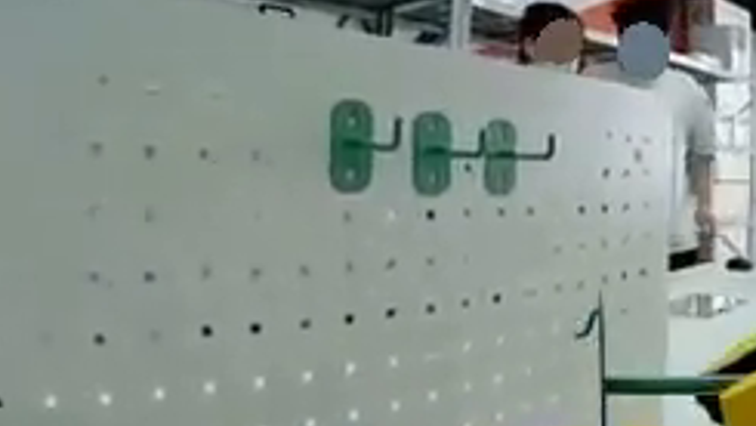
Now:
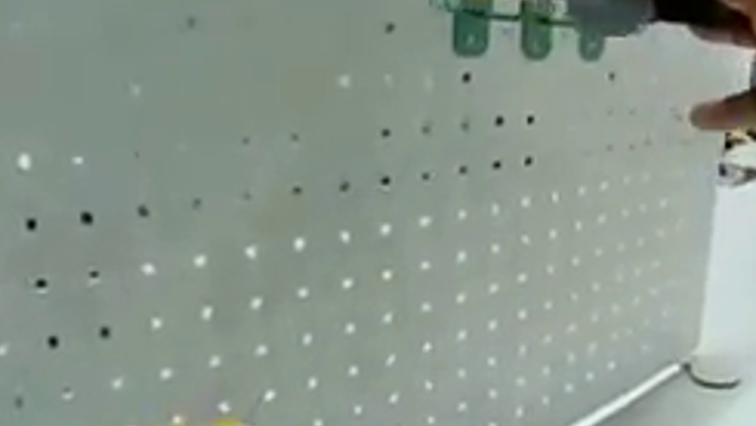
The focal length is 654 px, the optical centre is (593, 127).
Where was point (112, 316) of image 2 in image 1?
out of view
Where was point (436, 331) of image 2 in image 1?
out of view
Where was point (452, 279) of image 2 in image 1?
out of view
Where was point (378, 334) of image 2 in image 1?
out of view
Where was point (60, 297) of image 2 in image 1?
out of view
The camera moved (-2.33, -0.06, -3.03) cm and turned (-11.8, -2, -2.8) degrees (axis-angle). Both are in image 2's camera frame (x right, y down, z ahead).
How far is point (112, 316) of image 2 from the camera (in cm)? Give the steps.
In image 1: out of view, so can't triangulate
Depth by eye ≈ 21.5 cm
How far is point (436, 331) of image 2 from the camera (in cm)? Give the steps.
In image 1: out of view, so can't triangulate
Depth by eye ≈ 36.1 cm
